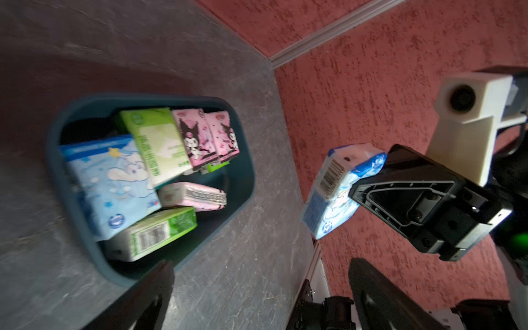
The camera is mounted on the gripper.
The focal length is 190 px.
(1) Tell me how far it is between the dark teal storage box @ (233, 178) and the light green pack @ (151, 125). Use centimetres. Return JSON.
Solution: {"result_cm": 18.4}
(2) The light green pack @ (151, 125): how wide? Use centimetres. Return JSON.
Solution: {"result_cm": 4.6}
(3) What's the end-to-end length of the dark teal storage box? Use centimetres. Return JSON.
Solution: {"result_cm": 24.5}
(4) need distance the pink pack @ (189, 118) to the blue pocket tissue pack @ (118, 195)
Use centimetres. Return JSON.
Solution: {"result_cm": 11.8}
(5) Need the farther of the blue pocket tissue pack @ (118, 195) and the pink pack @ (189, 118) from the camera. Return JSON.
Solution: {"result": "pink pack"}
